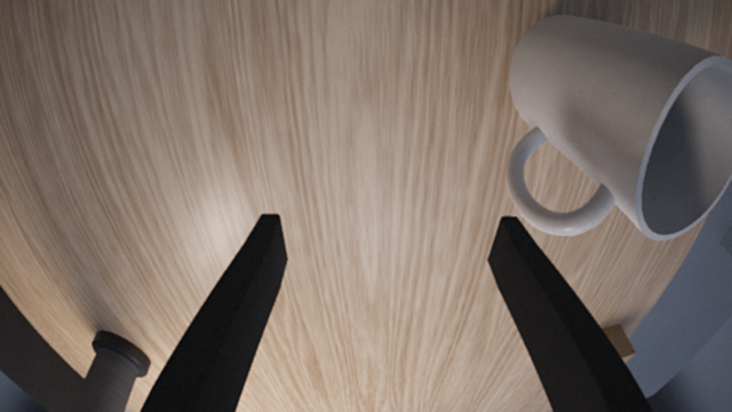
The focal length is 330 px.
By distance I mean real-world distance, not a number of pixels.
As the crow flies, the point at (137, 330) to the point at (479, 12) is 0.442 m.
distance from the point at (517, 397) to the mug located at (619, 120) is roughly 0.513 m
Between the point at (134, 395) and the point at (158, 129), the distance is 0.570 m.
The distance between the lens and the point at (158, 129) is 0.177 m.
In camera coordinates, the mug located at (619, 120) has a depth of 0.085 m.
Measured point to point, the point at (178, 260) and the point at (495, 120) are 0.258 m apart.
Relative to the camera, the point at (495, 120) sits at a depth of 0.183 m.
